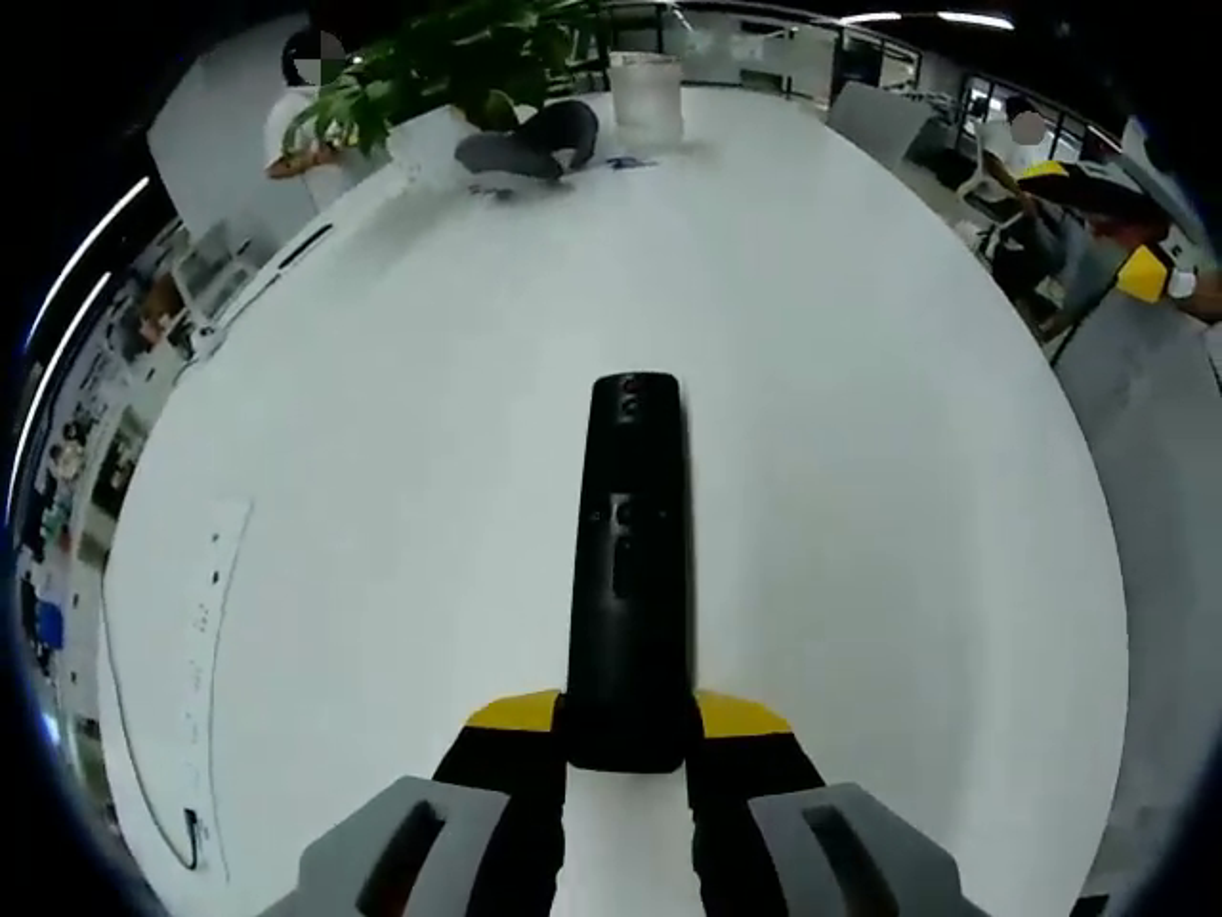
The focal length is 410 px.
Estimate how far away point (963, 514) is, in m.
0.140
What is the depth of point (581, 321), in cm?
21.1
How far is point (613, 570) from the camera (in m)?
0.121
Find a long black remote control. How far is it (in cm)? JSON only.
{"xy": [625, 707], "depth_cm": 10.3}
